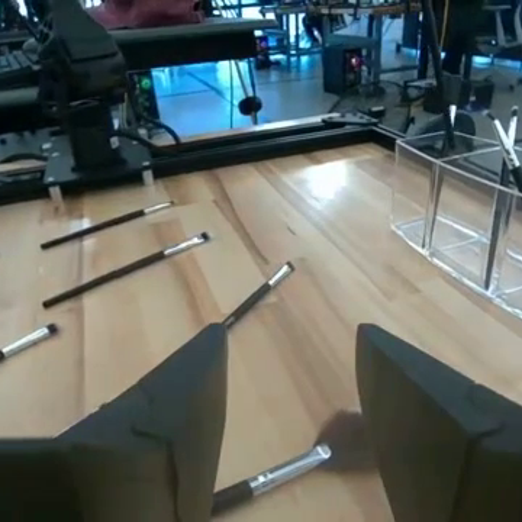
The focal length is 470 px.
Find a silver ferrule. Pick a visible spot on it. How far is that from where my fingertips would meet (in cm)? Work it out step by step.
Where the fingertips would meet: at (296, 343), depth ~ 10.9 cm
Silver ferrule: at (282, 473), depth ~ 21.2 cm
Forward = object depth - fingertip depth = 21.2 - 10.9 = 10.3 cm
Right of the fingertips ~ 0.4 cm
Down from the fingertips ~ 7.7 cm
Distance = sqrt(forward**2 + right**2 + down**2) = sqrt(10.3**2 + 0.4**2 + 7.7**2) = 12.9 cm
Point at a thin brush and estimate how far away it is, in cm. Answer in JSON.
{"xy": [340, 454], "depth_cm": 22.0}
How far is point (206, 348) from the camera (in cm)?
8.8
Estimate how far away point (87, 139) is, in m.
0.543
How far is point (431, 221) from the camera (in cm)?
36.1
